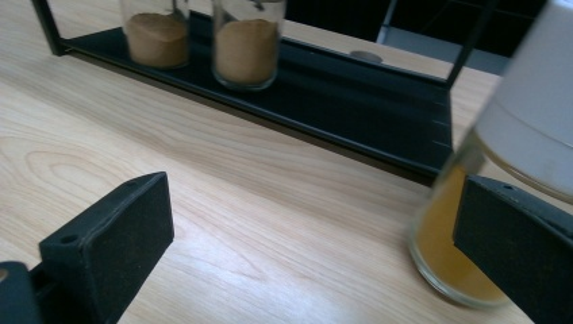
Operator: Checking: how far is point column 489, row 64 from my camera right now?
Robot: Roughly 1.579 meters.
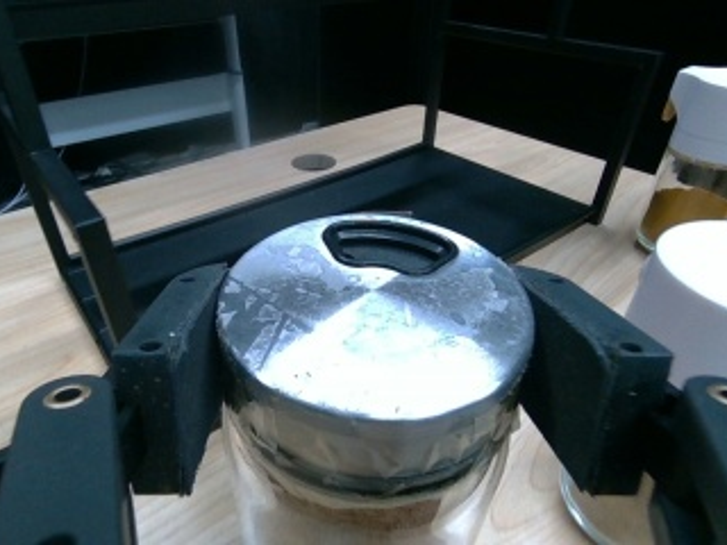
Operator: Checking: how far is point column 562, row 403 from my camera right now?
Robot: Roughly 0.082 meters.
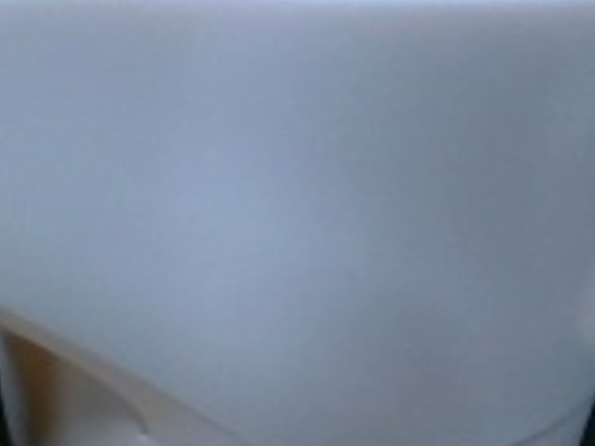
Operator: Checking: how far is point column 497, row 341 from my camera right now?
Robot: Roughly 0.059 meters.
